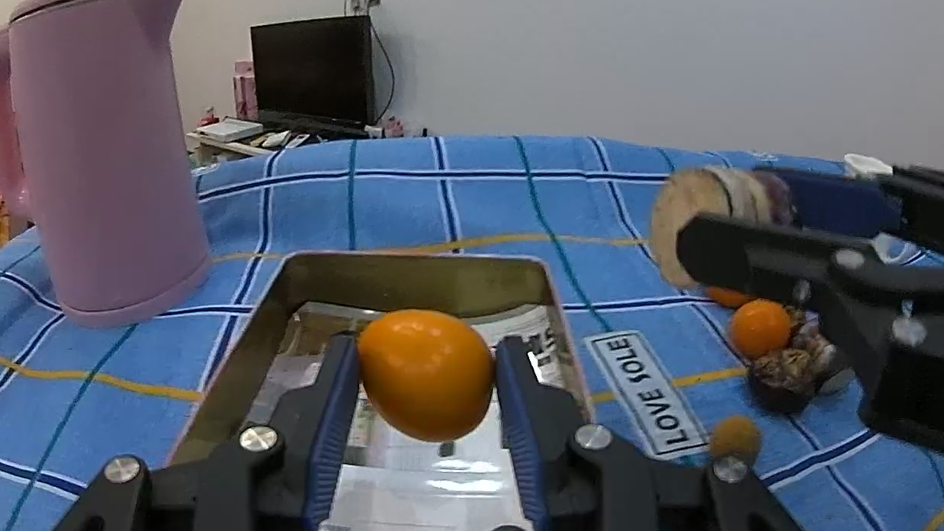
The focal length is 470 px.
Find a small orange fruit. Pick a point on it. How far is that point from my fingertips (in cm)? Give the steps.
Where the fingertips would meet: at (426, 353), depth ≈ 13.1 cm
Small orange fruit: at (429, 372), depth ≈ 11.1 cm
Forward = object depth - fingertip depth = 11.1 - 13.1 = -2.0 cm
Right of the fingertips ≈ 0.1 cm
Down from the fingertips ≈ 0.0 cm
Straight-line distance = sqrt(forward^2 + right^2 + down^2) = sqrt((-2.0)^2 + 0.1^2 + 0.0^2) = 2.0 cm
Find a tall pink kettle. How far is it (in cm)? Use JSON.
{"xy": [81, 111], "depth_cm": 21.5}
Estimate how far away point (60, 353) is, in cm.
22.7
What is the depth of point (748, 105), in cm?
106.3
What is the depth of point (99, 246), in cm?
24.7
